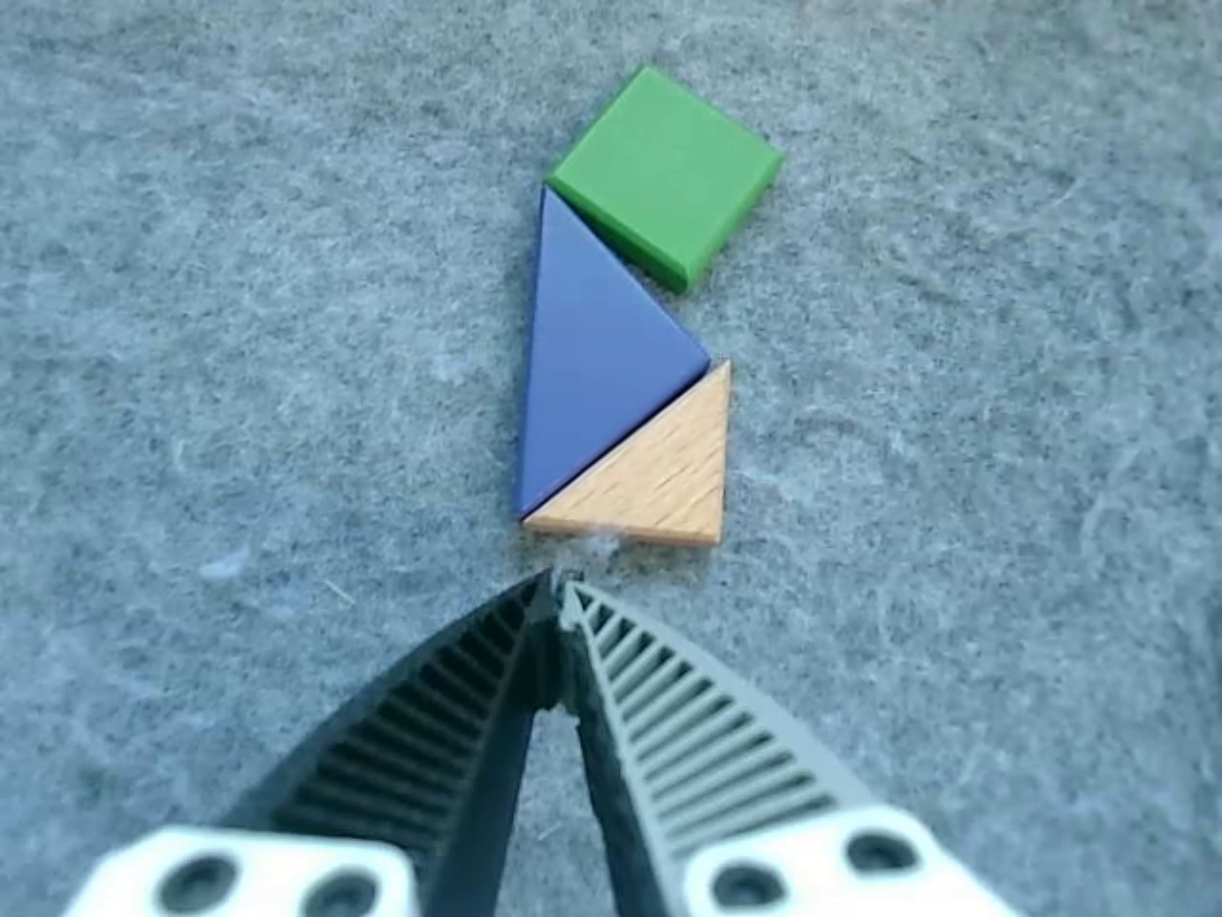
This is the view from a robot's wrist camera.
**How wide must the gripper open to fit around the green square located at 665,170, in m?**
Roughly 0.034 meters.

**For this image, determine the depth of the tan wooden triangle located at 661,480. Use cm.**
Roughly 15.4 centimeters.

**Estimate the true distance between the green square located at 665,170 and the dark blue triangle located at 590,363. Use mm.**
Roughly 42 millimeters.

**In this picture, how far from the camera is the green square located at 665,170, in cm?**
Roughly 16.9 centimeters.

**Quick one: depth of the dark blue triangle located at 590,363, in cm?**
Roughly 15.9 centimeters.

